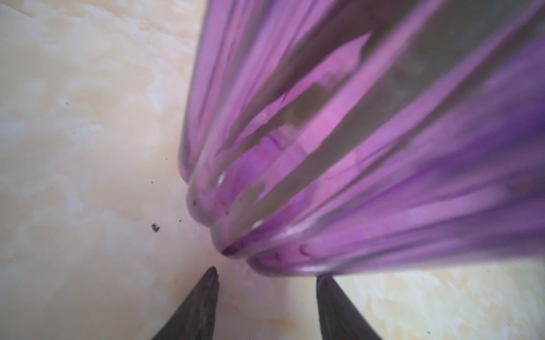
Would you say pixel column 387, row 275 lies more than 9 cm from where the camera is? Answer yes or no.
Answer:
yes
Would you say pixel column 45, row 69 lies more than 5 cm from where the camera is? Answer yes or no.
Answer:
yes
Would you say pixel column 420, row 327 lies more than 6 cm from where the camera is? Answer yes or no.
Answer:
yes
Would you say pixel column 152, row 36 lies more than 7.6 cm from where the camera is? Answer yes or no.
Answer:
yes
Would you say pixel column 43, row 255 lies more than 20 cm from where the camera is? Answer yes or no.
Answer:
no
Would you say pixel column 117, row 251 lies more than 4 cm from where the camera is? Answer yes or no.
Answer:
yes
